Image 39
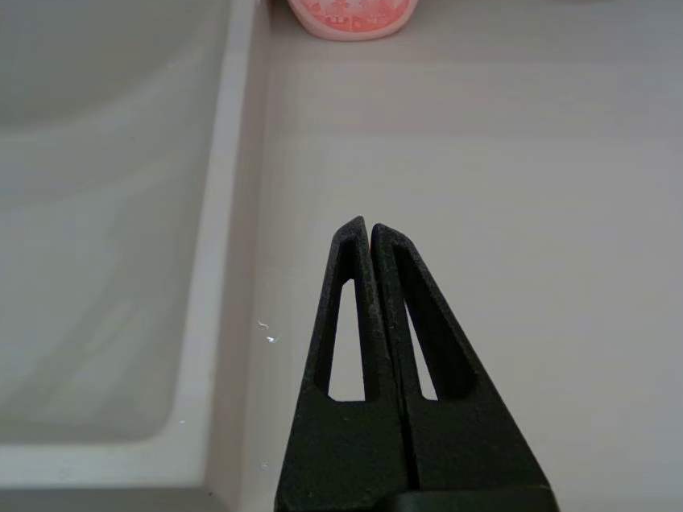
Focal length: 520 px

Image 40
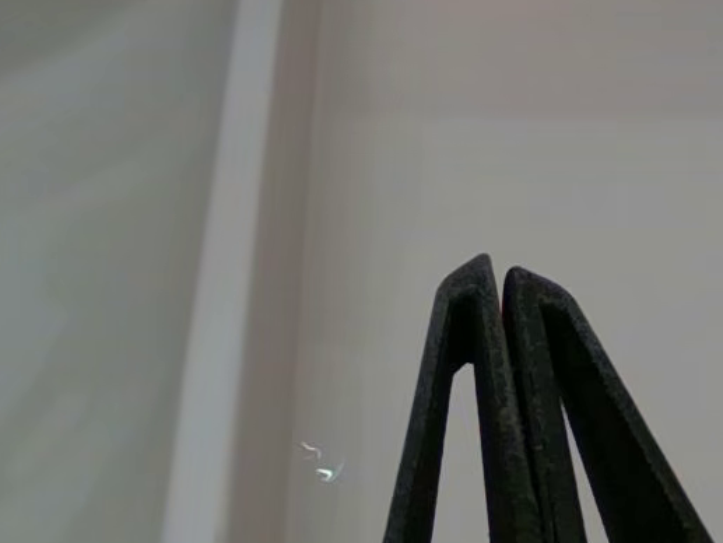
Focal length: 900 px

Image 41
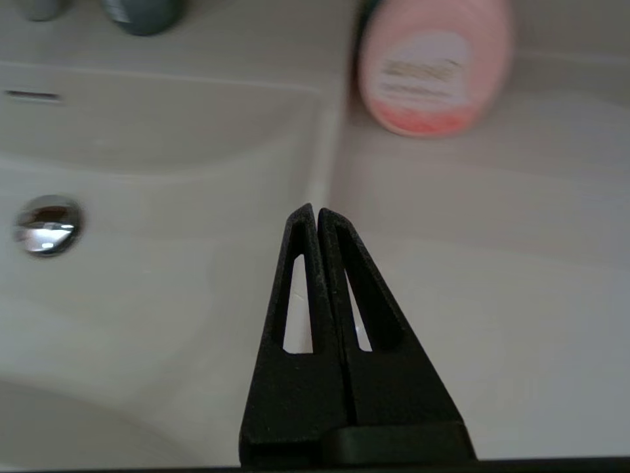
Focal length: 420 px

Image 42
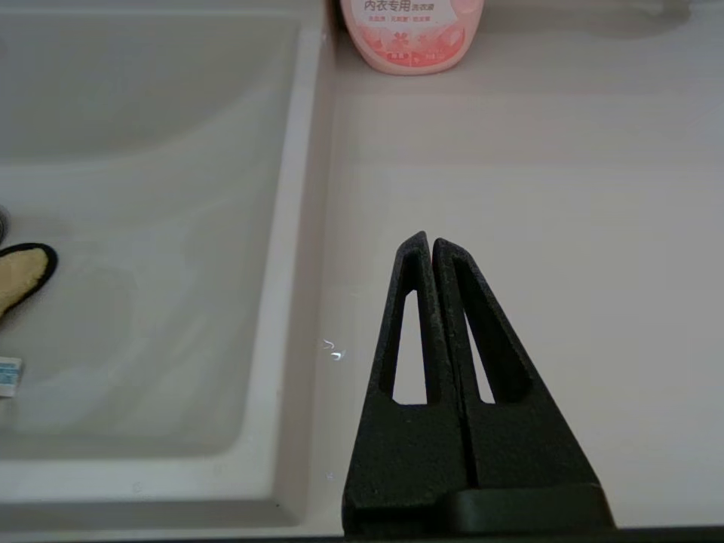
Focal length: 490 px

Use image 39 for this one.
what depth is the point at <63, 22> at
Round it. 0.37 m
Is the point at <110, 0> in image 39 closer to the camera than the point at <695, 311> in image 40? no
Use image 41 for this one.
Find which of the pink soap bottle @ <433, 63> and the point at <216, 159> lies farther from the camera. the point at <216, 159>
